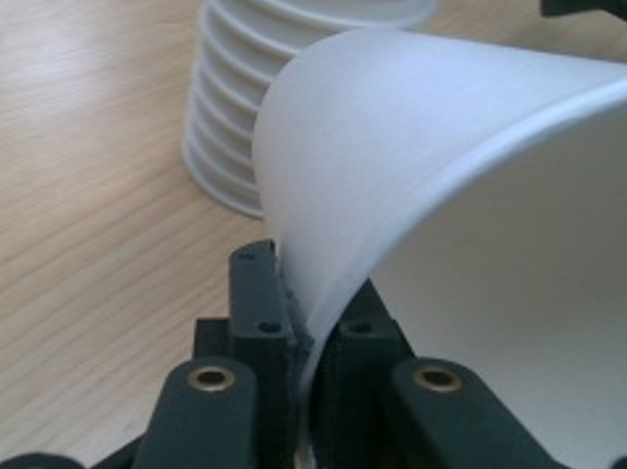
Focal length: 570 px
<question>Depth to the point at (77, 258), please. Answer in a sentence.</question>
<answer>The estimated depth of the point at (77, 258) from the camera is 22.0 centimetres.</answer>
<question>what depth is the point at (124, 19) at
Answer in a sentence.</question>
<answer>From the lens, the point at (124, 19) is about 34.1 centimetres away.</answer>
<question>Report the depth value at the point at (27, 6). Answer in a sentence.</question>
<answer>The point at (27, 6) lies at roughly 32.3 centimetres from the camera.</answer>
<question>Who's farther from the camera here, the point at (505, 362) or the point at (326, 268)? Answer in a sentence.</question>
<answer>Checking the point at (505, 362) against the point at (326, 268), the farther from the camera turns out to be the point at (505, 362).</answer>
<question>What is the distance between the camera and the point at (1, 43)? Answer in a sentence.</question>
<answer>The range from the camera to the point at (1, 43) is 29.4 centimetres.</answer>
<question>Between the point at (326, 268) and the point at (505, 362), how far is it? Answer in a sentence.</question>
<answer>The point at (505, 362) and the point at (326, 268) sit about 11.0 centimetres from each other.</answer>
